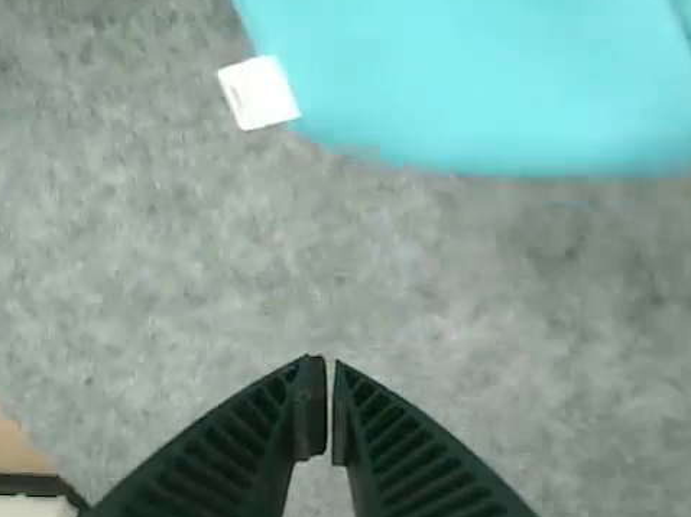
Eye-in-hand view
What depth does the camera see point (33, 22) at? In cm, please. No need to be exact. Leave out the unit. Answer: 18
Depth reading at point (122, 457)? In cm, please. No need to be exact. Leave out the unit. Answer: 23
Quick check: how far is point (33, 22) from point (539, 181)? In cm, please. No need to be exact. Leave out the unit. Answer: 14
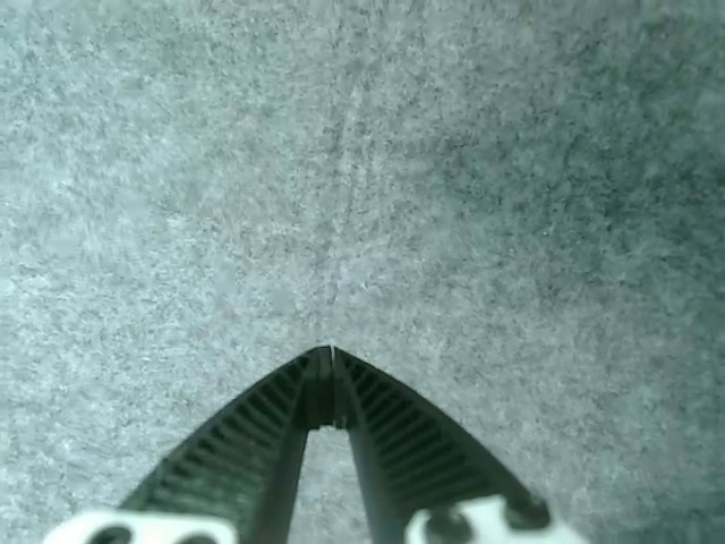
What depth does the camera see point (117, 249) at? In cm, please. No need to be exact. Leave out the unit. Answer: 21
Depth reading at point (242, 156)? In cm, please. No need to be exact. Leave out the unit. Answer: 19
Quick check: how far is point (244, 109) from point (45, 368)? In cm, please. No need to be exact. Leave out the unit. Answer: 14
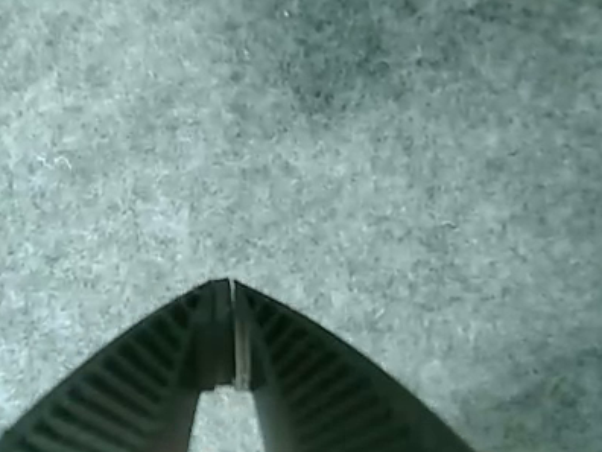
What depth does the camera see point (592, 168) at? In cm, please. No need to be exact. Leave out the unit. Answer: 17
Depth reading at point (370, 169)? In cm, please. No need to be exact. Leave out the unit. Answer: 17
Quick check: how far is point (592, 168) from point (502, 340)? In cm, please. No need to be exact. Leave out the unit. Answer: 5
